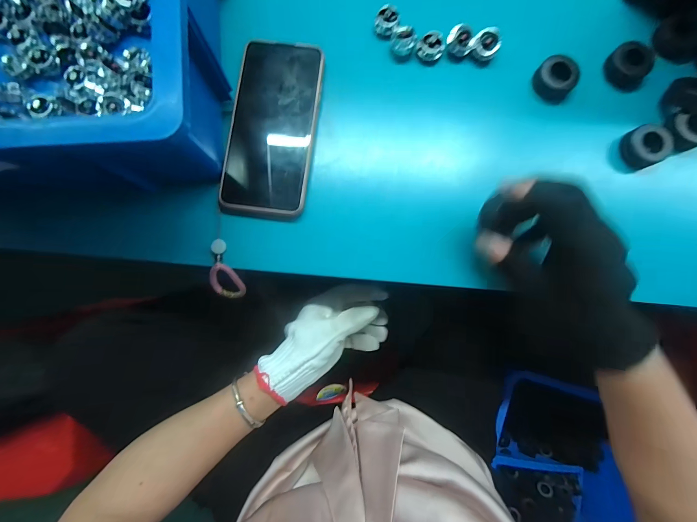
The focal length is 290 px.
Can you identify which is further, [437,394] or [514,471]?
[514,471]

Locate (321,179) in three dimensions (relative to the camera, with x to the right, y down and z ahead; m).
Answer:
(-0.026, -0.078, 0.281)

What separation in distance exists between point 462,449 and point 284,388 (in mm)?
252

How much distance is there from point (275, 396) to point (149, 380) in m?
0.308

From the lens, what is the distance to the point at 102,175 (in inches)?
11.30

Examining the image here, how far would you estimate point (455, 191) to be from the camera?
281mm

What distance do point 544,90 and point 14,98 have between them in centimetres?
51.0

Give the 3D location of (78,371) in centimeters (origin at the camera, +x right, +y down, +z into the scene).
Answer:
(-33.2, 13.6, 36.2)

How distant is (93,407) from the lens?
39.7 centimetres

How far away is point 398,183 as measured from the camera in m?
0.289

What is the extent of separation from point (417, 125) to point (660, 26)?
0.267m

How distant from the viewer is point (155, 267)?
43.1 cm

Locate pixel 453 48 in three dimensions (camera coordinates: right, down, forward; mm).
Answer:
(104, -210, 291)

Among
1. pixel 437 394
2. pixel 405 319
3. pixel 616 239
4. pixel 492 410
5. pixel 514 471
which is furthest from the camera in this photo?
pixel 514 471

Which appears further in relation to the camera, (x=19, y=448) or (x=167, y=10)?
(x=19, y=448)

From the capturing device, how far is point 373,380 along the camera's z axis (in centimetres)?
62.1

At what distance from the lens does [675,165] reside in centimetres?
29.5

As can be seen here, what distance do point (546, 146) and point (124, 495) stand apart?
49.9cm

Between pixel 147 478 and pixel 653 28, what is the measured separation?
2.145ft

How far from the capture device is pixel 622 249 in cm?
20.7

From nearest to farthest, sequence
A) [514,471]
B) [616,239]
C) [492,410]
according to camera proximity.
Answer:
[616,239] < [492,410] < [514,471]

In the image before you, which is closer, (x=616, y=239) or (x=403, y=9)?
(x=616, y=239)

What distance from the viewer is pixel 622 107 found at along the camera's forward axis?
0.297m
